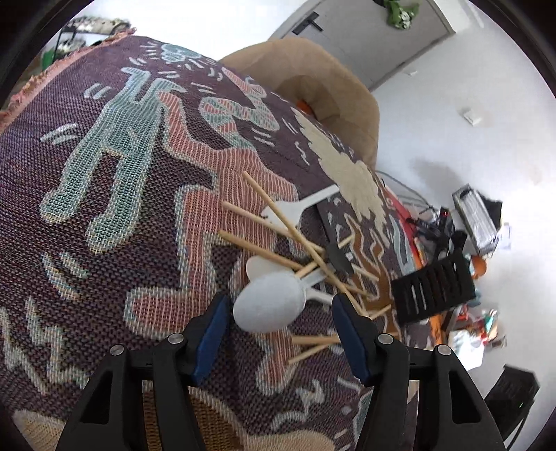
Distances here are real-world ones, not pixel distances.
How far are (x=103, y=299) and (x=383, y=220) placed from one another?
42.8 centimetres

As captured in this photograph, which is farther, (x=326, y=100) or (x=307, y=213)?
(x=326, y=100)

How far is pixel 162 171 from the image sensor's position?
0.130 m

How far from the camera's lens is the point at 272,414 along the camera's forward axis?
10.0 centimetres

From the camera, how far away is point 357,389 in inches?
5.96

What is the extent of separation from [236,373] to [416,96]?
5.293 feet

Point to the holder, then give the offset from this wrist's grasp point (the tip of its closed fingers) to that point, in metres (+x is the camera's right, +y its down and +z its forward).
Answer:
[433, 290], offset (0.210, 0.032, 0.102)

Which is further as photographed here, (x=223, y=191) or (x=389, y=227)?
(x=389, y=227)

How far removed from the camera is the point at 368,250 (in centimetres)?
27.9

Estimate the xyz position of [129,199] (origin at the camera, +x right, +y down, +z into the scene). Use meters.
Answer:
(-0.093, -0.026, 0.107)

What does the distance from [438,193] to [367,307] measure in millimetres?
922

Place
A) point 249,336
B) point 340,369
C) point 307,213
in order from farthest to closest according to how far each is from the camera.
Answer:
1. point 307,213
2. point 340,369
3. point 249,336

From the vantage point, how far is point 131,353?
0.205 feet

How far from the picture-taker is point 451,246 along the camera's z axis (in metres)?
0.476

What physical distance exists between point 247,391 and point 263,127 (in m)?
0.279

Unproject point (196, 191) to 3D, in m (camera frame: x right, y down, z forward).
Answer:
(-0.060, -0.036, 0.144)

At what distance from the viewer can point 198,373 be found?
2.46 inches

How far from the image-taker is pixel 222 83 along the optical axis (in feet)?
0.807
